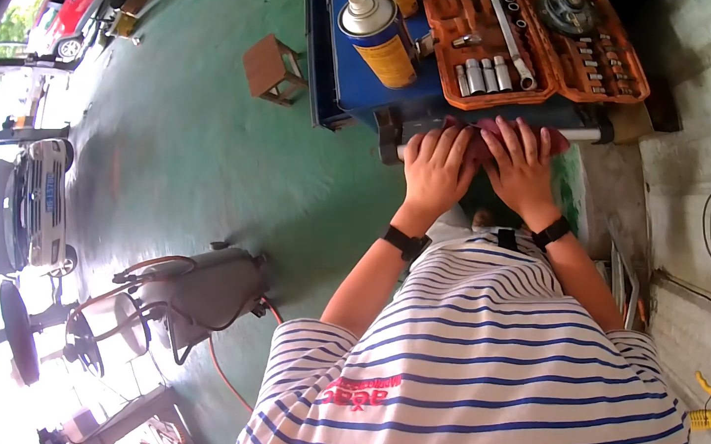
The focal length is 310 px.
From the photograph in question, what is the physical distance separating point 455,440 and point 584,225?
2.221 ft

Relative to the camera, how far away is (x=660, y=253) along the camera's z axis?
449mm

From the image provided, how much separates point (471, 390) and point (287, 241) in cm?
151.9

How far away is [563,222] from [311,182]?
1243mm

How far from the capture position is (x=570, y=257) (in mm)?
332

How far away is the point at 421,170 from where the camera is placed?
0.408 m

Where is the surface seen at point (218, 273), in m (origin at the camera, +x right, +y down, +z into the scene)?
(-0.610, 0.209, 1.237)

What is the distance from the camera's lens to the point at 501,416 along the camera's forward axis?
0.140 metres

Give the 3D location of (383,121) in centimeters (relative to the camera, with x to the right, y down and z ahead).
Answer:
(3.8, -15.1, 43.8)

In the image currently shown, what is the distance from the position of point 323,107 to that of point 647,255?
848 mm

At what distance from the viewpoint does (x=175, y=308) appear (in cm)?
93.4

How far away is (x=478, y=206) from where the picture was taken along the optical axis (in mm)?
1183

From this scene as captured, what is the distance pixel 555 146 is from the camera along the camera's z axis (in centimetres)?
35.0

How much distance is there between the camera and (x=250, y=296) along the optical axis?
1434 millimetres

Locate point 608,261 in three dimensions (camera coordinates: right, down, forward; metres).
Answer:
(0.572, 0.078, 0.513)

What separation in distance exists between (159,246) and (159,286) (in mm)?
1389

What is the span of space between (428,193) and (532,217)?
0.160 m

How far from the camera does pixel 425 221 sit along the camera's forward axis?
423 mm
